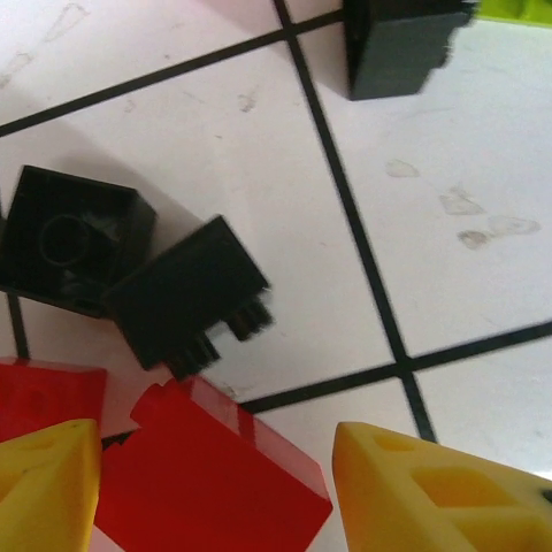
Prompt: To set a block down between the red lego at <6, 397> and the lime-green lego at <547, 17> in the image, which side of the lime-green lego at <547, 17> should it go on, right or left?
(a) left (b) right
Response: a

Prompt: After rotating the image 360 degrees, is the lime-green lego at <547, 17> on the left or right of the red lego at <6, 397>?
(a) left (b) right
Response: b

